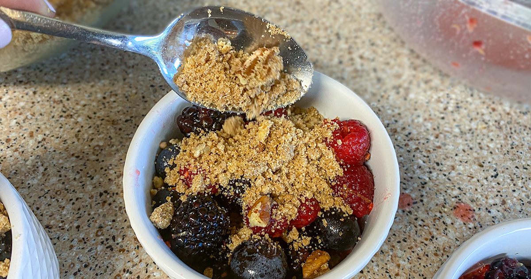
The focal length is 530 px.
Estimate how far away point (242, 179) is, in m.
0.183
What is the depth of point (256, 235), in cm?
17.8
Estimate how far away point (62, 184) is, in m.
0.206
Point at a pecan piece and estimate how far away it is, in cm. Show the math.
Location: (260, 212)
Opposite edges: (254, 226), (267, 195)
Span in the image = √((267 - 254)² + (226 - 195)²) = 34 px
True span ≈ 1.1 cm
Distance from the camera = focal length × true span / span in the image = 530 × 1.1 / 34 = 17.1 cm
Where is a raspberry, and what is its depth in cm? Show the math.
Location: (355, 188)
Opposite edges: (348, 167), (364, 215)
Span in the image = √((364 - 348)² + (215 - 167)²) = 51 px
True span ≈ 1.8 cm
Distance from the camera = focal length × true span / span in the image = 530 × 1.8 / 51 = 18.7 cm
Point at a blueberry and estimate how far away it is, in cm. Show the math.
Location: (337, 230)
Opposite edges: (317, 218), (355, 242)
Span in the image = √((355 - 317)² + (242 - 218)²) = 45 px
True span ≈ 1.5 cm
Distance from the camera = focal length × true span / span in the image = 530 × 1.5 / 45 = 17.7 cm
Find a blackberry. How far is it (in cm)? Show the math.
Location: (201, 120)
Opposite edges: (177, 122), (236, 114)
Span in the image = √((236 - 177)² + (122 - 114)²) = 60 px
True span ≈ 2.2 cm
Distance from the camera = focal length × true span / span in the image = 530 × 2.2 / 60 = 19.4 cm
